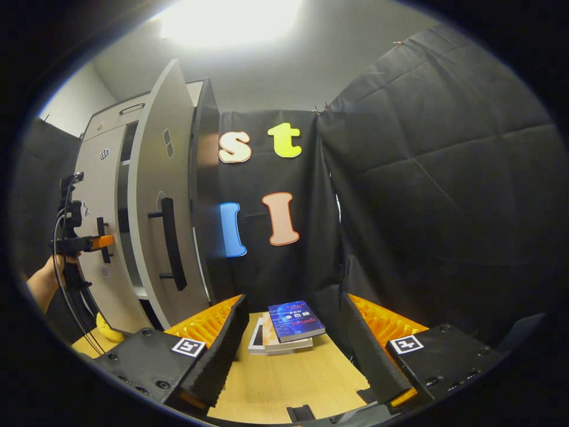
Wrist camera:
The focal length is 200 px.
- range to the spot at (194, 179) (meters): 0.22
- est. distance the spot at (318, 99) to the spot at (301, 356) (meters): 0.97
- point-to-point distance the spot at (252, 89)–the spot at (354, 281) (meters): 0.89
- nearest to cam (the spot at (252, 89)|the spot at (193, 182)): spot at (193, 182)
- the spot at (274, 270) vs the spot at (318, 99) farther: spot at (318, 99)
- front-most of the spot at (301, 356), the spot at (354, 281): spot at (301, 356)
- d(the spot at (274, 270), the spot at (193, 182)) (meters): 0.41
